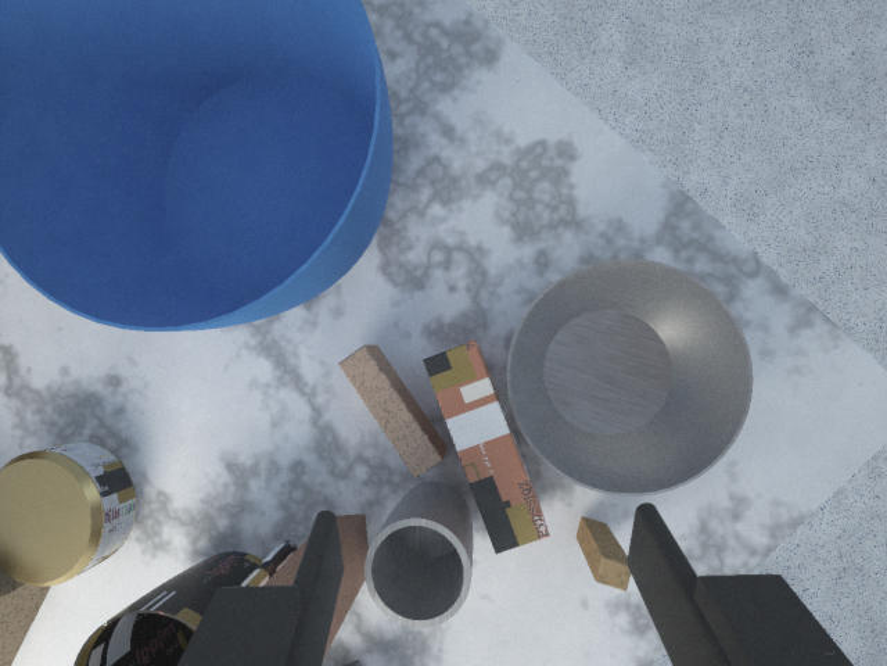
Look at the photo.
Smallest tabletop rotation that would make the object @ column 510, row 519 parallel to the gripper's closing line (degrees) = 71
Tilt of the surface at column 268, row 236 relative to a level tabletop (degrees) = 0
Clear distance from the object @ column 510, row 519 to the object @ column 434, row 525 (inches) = 0.4
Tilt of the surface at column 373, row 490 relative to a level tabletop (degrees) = 0
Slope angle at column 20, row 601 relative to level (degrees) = 90
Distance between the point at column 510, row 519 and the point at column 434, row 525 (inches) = 1.7
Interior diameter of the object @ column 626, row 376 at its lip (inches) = 4.8
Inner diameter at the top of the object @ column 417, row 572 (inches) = 1.8
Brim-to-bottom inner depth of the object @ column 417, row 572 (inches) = 2.4
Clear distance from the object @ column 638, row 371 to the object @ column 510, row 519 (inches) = 0.2
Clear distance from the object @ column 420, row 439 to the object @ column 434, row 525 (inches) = 0.4
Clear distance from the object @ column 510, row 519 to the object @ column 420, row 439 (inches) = 0.5
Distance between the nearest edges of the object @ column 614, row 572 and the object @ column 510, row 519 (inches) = 1.0
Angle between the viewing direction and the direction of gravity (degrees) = 6
